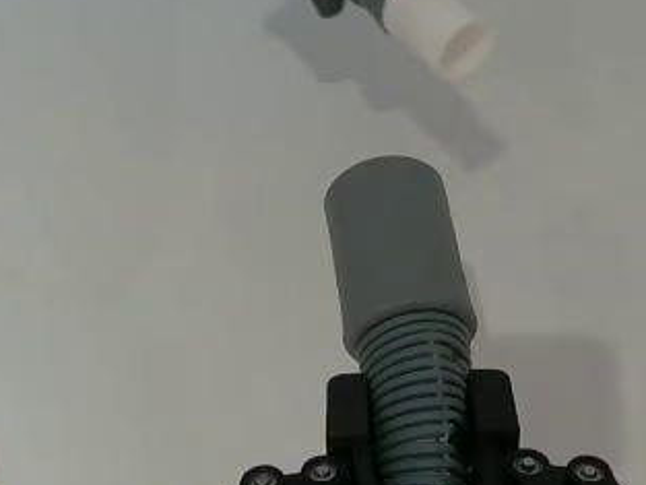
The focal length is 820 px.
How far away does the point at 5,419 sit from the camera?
0.35 m

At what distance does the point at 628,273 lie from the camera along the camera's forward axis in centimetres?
30.7

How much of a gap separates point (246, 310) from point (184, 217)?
0.07 m

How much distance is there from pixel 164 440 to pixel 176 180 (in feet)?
0.44

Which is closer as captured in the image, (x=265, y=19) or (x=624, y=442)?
(x=624, y=442)

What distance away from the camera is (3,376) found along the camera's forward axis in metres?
0.37

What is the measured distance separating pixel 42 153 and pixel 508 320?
0.27 m

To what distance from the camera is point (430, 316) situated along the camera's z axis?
17.3cm

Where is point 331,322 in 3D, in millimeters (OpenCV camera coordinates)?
(4, 33, 333)

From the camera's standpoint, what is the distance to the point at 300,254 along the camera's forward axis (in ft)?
1.17

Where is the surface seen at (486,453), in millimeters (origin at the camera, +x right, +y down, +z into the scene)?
(32, 41, 155)

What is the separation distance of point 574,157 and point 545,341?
0.09m

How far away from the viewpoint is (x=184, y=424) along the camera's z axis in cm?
32.7

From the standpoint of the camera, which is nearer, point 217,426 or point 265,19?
point 217,426

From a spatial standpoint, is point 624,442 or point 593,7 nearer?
point 624,442

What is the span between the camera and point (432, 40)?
24.1cm

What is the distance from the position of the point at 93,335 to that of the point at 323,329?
0.355ft

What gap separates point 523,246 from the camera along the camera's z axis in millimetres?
331

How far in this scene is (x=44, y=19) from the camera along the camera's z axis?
502 millimetres

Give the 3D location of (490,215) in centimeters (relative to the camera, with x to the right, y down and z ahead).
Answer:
(7.2, -1.1, 34.6)

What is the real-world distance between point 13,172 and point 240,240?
14.5 cm
